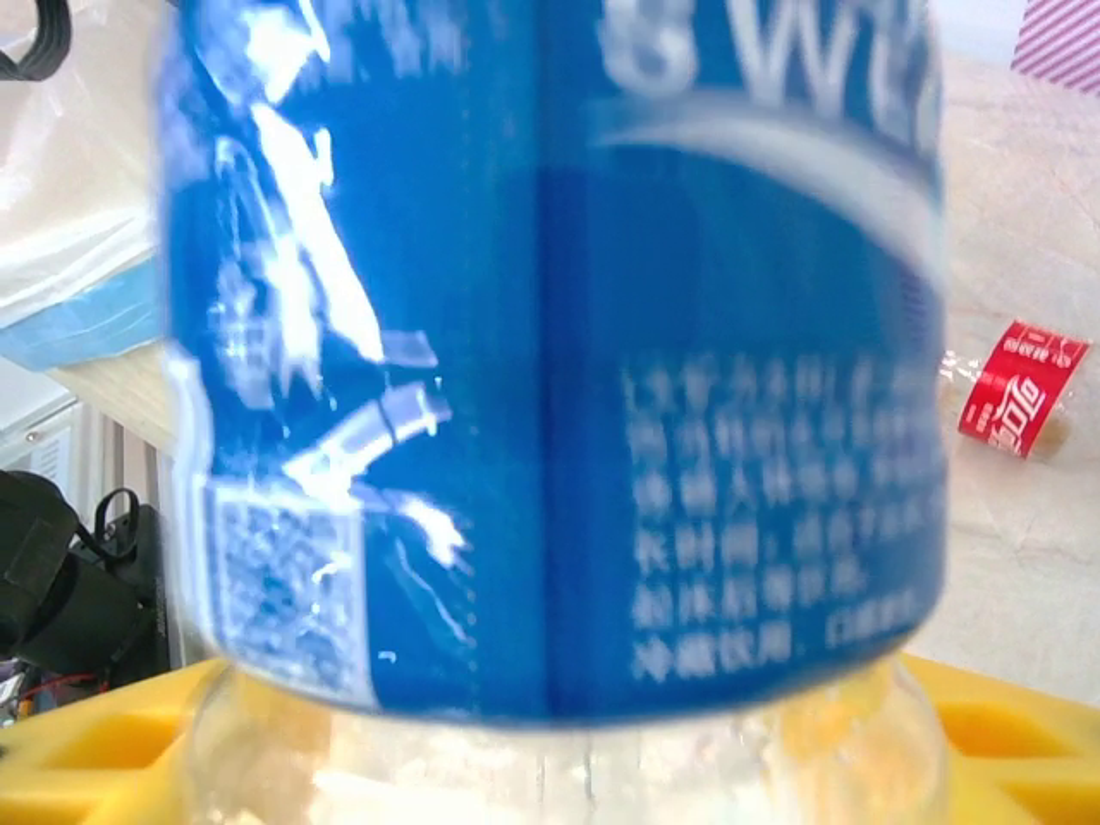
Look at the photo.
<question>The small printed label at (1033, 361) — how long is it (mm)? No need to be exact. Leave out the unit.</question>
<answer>56</answer>
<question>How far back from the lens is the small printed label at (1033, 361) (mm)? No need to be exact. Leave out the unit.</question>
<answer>298</answer>
